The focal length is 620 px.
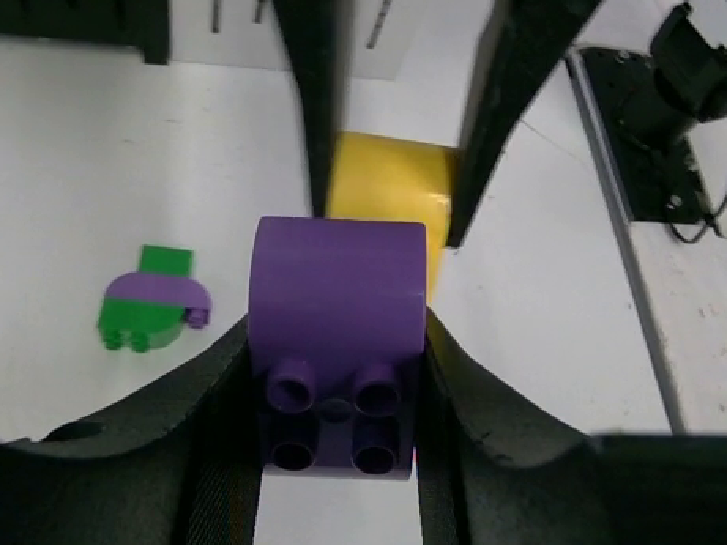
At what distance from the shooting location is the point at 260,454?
0.406 ft

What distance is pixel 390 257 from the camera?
0.360 feet

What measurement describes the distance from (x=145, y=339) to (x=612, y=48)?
0.535m

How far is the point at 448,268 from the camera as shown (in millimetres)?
473

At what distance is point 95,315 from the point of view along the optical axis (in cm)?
39.2

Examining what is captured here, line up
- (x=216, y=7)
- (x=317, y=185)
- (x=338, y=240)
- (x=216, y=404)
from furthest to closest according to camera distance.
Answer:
1. (x=216, y=7)
2. (x=317, y=185)
3. (x=338, y=240)
4. (x=216, y=404)

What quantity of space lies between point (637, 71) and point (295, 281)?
0.614 metres

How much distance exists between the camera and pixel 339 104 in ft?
0.491

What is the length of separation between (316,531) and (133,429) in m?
0.327

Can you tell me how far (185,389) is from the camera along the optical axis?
0.093m

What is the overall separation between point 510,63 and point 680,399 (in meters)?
0.430

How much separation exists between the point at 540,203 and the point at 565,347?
0.127 meters

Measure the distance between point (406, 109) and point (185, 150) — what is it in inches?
7.53

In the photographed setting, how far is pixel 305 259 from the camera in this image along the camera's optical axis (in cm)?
10.9

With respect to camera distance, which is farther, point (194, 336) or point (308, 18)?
point (194, 336)

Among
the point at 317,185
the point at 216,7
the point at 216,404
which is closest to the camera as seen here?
the point at 216,404

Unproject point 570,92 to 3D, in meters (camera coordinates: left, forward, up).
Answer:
(-0.202, 0.593, 0.177)

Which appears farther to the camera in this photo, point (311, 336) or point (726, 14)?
point (726, 14)

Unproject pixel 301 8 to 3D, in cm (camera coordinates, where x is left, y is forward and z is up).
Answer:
(1.3, 12.3, 5.4)

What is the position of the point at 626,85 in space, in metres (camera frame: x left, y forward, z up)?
(-0.260, 0.596, 0.184)

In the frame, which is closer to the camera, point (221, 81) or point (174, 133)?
point (174, 133)

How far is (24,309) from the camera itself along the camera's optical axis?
0.383 meters

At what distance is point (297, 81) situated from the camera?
136mm
